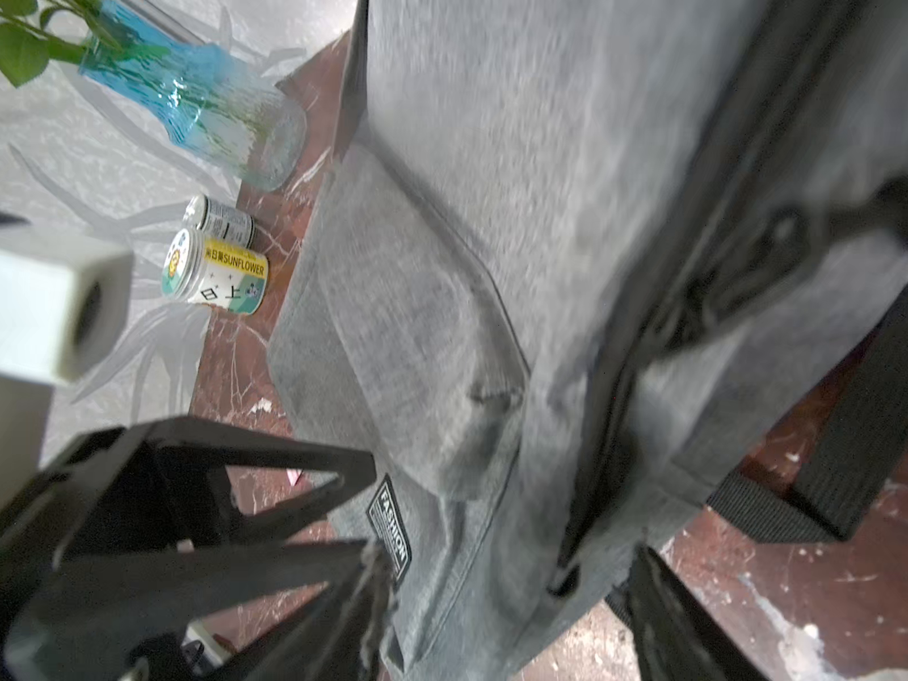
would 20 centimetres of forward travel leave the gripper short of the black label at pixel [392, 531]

Nope.

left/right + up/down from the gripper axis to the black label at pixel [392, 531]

Left: 6.2 centimetres, down: 8.5 centimetres.

